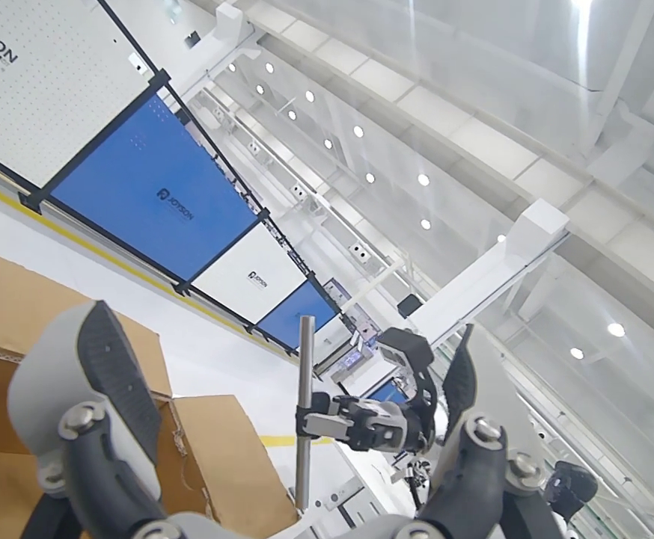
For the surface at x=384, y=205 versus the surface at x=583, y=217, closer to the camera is the surface at x=583, y=217.
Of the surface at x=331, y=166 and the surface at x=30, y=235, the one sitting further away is the surface at x=331, y=166.
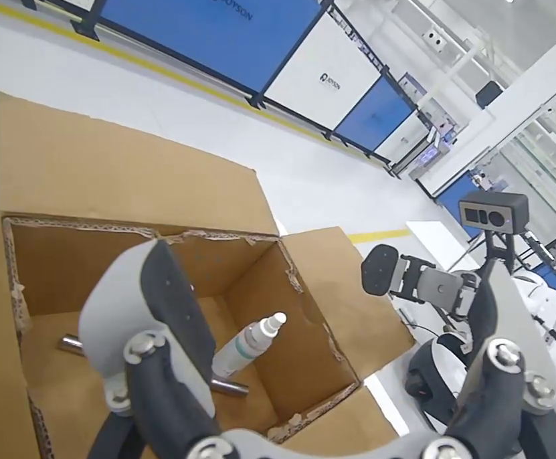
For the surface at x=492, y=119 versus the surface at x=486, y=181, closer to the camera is the surface at x=492, y=119.
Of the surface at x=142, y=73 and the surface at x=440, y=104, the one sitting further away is the surface at x=440, y=104.
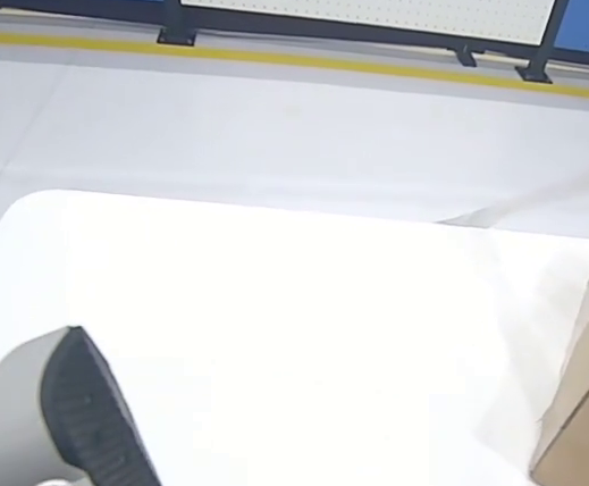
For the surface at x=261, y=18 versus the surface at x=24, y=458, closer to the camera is the surface at x=24, y=458.
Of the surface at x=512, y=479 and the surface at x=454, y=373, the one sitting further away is the surface at x=454, y=373.
